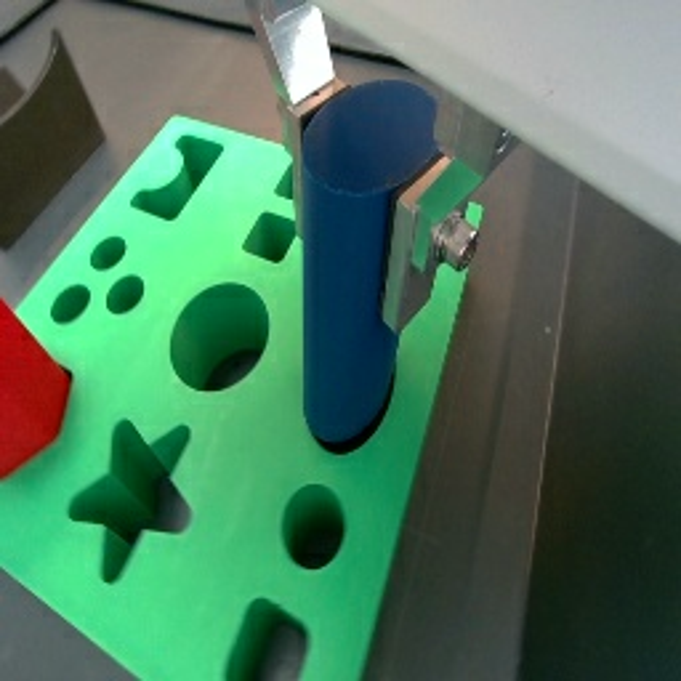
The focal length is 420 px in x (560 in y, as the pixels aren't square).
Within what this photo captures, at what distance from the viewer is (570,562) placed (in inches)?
7.08

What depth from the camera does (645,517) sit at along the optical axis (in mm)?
151

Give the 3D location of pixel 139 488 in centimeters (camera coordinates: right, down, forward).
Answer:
(-10.0, 5.6, 21.4)

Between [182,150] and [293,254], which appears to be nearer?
[293,254]

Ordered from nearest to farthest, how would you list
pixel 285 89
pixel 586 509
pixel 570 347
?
pixel 285 89 < pixel 586 509 < pixel 570 347

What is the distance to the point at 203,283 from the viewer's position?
23.4cm

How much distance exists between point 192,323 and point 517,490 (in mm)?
191

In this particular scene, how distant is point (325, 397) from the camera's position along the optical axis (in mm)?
165

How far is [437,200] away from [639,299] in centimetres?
15.2

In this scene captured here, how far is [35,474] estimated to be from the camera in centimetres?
19.0

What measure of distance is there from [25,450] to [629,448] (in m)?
0.266

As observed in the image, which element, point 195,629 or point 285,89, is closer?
point 285,89

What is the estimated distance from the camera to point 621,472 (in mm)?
171

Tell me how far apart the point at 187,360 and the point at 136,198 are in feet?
0.324

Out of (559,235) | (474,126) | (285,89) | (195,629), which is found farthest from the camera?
(559,235)

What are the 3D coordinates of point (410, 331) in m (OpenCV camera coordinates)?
(0.040, -0.005, 0.211)

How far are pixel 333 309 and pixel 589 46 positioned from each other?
90mm

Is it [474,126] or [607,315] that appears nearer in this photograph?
[474,126]

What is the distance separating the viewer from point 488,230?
0.304 metres

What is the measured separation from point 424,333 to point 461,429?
5.7 cm

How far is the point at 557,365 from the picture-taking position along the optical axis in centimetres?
25.1

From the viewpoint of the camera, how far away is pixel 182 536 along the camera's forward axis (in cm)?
17.3

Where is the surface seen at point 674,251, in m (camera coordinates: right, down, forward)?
(0.154, -0.031, 0.186)
